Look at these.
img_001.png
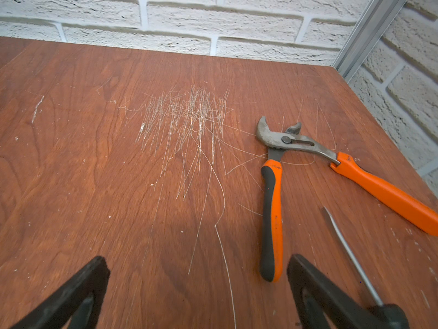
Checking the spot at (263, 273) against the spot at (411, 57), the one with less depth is the spot at (263, 273).
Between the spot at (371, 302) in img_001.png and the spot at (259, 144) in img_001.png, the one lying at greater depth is the spot at (259, 144) in img_001.png.
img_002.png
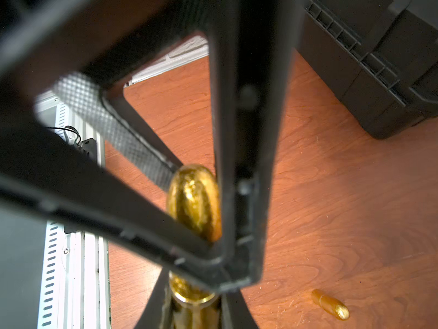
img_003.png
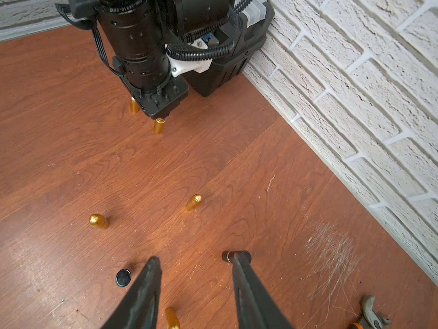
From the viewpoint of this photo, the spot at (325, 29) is 42.8 cm away.
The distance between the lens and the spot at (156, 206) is 35.0 cm.
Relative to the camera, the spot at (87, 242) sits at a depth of 29.0 cm.
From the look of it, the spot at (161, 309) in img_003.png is 29.9 cm from the camera.
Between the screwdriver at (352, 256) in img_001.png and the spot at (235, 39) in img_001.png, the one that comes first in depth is the screwdriver at (352, 256) in img_001.png.
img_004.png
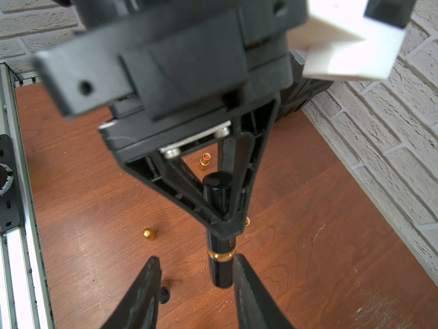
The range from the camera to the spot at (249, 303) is 6.9 cm.
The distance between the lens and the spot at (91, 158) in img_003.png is 33.4 cm.
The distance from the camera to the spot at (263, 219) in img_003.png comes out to 42.3 cm.
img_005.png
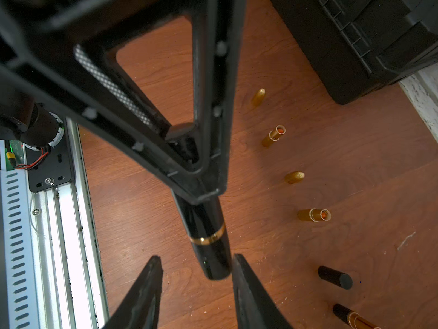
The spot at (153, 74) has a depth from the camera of 37.3 cm.
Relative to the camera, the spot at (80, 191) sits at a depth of 29.4 cm.
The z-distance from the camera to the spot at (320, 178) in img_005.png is 38.0 cm.
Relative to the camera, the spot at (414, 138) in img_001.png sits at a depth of 31.7 cm.
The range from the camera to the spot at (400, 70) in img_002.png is 27.4 cm.
